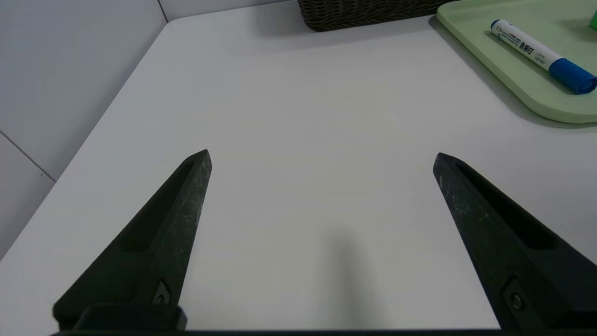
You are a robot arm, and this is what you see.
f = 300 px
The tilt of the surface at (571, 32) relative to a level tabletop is 0 deg.
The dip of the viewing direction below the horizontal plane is 45 deg.
